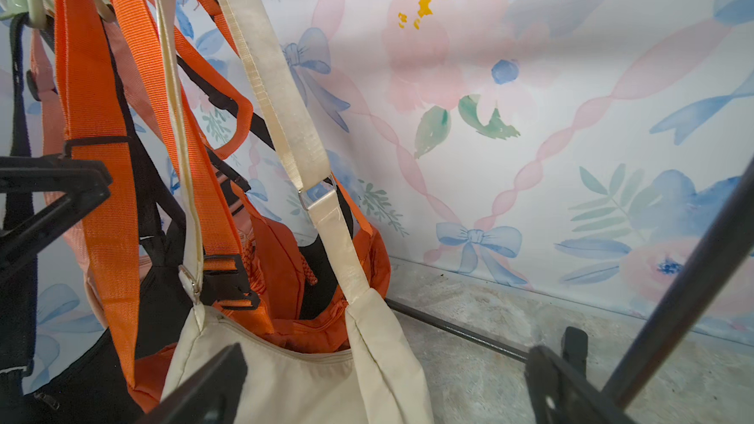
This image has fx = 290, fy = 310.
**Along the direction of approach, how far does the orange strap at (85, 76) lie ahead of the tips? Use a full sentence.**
Counting only the direction the gripper points, the orange strap at (85, 76) is ahead of the jaw tips by 18.1 centimeters.

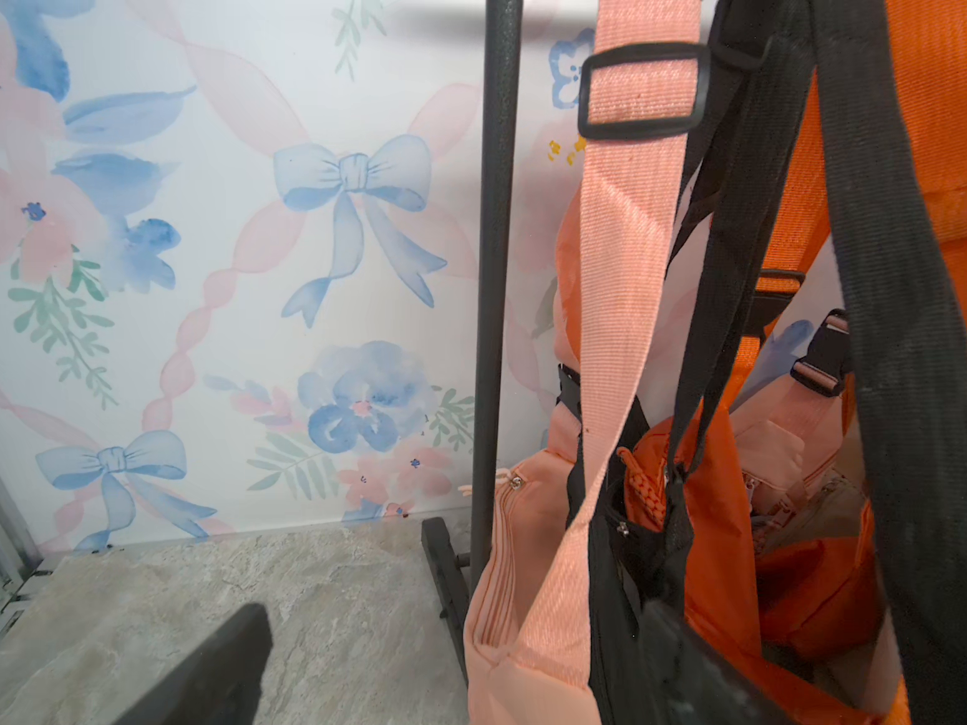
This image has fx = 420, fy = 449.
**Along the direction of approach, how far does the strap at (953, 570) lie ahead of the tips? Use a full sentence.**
Counting only the direction the gripper points, the strap at (953, 570) is ahead of the jaw tips by 2.3 centimeters.

